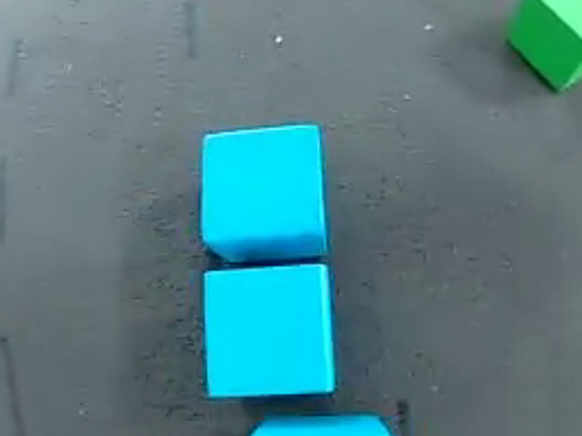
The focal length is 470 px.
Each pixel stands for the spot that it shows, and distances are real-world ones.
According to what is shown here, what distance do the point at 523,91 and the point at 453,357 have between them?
0.325 ft

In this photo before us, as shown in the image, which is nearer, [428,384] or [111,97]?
[428,384]

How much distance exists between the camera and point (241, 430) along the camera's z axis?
0.126 m

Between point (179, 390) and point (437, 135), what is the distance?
0.115m

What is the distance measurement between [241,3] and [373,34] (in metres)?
0.053

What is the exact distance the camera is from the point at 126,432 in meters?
0.128

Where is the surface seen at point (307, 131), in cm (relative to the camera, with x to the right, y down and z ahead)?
(0.4, -2.2, 11.8)

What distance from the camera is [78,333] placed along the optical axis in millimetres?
139

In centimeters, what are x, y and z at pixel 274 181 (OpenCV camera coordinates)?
(-0.4, -0.9, 11.5)

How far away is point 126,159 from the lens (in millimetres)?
155

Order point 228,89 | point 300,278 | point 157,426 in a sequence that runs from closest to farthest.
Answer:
point 300,278
point 157,426
point 228,89

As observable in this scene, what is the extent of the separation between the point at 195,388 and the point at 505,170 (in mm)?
121

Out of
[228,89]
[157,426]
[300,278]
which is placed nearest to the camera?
[300,278]

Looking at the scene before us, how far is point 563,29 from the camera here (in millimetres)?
127

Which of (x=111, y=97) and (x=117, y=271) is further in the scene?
(x=111, y=97)

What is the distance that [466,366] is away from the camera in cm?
12.4

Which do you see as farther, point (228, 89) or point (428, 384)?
point (228, 89)

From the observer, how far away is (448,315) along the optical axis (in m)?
0.129

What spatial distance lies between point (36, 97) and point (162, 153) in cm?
7.1

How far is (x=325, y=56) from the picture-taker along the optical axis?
0.523ft

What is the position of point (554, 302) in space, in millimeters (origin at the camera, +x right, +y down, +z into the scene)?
(82, 23, 127)

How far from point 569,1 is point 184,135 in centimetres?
14.1

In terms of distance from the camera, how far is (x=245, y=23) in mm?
168
